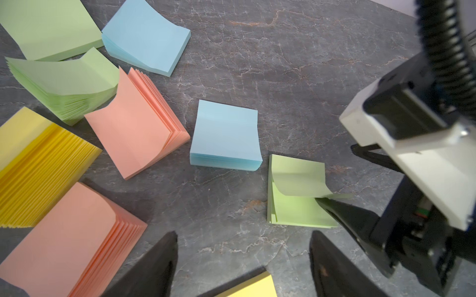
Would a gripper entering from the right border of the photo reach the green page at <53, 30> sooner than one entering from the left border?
No.
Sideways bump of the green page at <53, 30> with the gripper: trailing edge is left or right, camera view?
Right.
